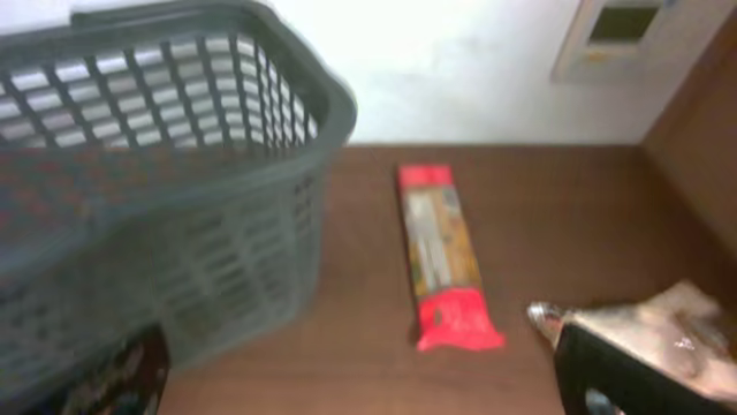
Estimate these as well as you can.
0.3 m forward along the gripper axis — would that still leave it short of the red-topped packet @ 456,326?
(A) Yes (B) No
(B)
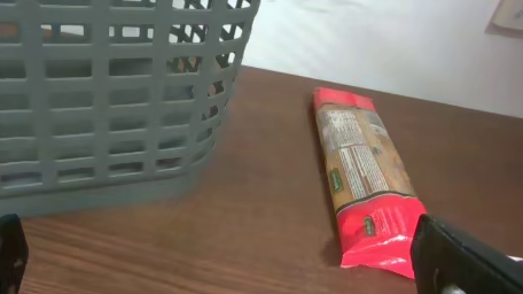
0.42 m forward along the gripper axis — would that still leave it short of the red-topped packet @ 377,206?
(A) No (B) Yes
(A)
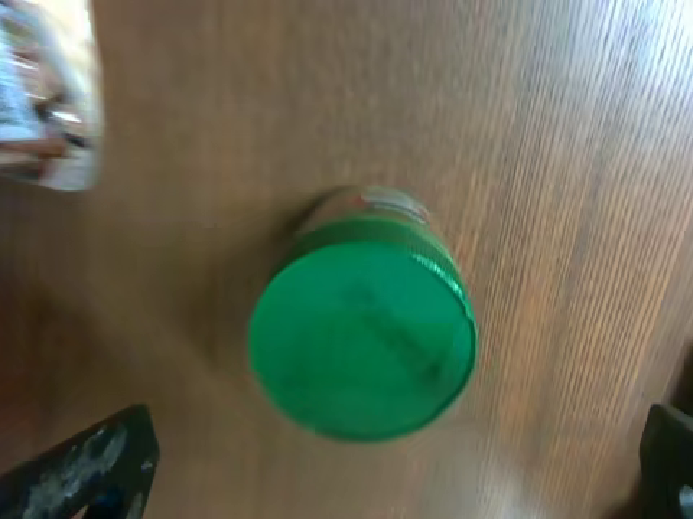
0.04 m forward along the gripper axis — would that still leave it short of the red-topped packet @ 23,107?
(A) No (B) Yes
(B)
